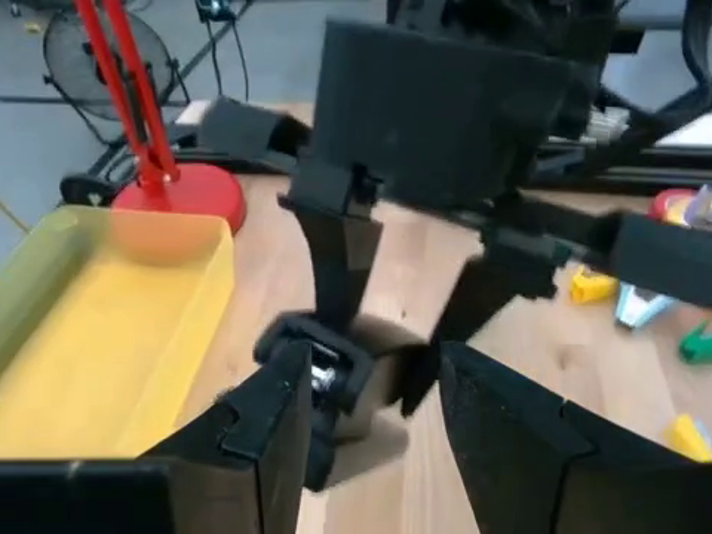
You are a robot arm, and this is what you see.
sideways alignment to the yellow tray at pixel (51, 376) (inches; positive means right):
-9.7
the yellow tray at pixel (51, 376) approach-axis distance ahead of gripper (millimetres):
253
